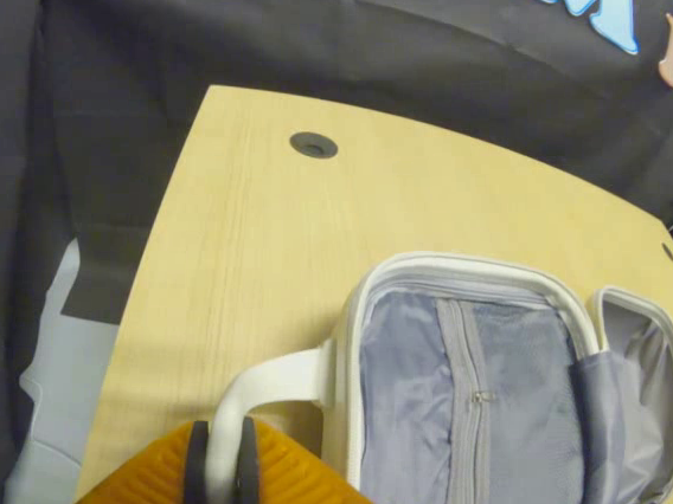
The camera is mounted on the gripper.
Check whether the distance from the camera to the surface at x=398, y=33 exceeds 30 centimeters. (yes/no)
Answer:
Yes
